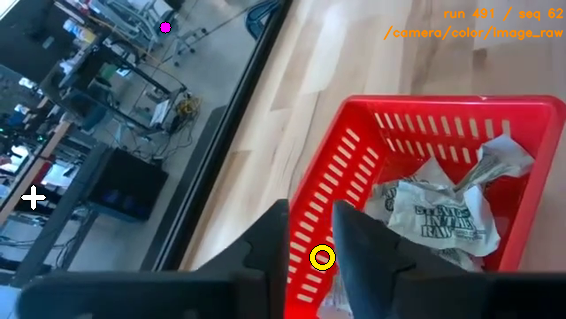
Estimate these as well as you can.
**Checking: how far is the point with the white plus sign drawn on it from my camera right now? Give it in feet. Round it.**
8 ft

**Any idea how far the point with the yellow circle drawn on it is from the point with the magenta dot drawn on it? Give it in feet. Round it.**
14 ft

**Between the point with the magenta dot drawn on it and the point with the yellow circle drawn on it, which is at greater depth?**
The point with the magenta dot drawn on it

